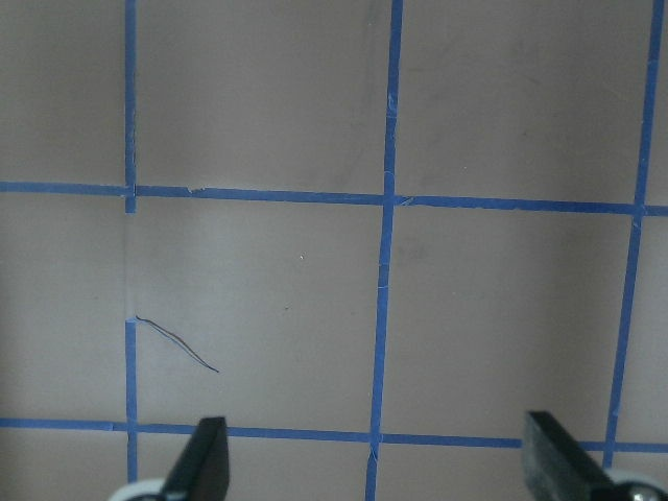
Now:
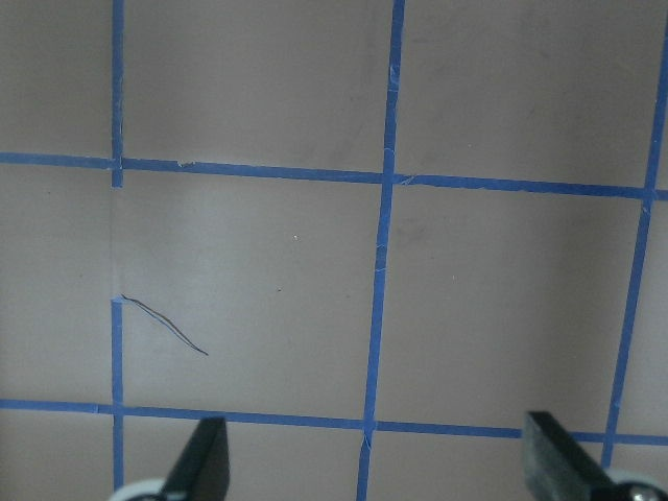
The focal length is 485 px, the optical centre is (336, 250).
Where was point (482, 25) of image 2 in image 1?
[475, 54]
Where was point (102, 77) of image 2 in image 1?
[116, 110]
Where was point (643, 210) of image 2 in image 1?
[634, 225]
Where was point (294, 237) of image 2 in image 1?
[300, 257]
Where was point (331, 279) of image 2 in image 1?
[336, 297]
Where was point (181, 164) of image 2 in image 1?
[191, 190]
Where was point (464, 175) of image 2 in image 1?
[462, 196]
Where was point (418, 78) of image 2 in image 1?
[415, 105]
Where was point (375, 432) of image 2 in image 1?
[381, 445]
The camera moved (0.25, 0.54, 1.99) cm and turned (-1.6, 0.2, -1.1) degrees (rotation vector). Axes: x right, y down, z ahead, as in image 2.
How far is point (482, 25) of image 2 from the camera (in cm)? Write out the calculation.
Same point in image 1: (475, 54)
Lens distortion: small
Corrected for the turn = (475, 54) rotated by (1.6, -0.2, 1.1) degrees = (479, 41)
Parallax in y = 41 - 25 = 16 px
Pixels from centre = 41 - 250 = -209 px
Depth = (focal length × move down - pixels from centre × move ahead) / parallax = (485 × 0.54 - (-209) × 1.99) / 16 = (261.9 - (-415.91)) / 16 = 677.81 / 16 = 42.4 cm
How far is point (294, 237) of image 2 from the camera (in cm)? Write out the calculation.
Same point in image 1: (300, 257)
Lens distortion: small
Corrected for the turn = (300, 257) rotated by (1.6, -0.2, 1.1) degrees = (298, 243)
Parallax in y = 243 - 237 = 6 px, too small to triangulate
Estimated depth ≈ 45.0 cm
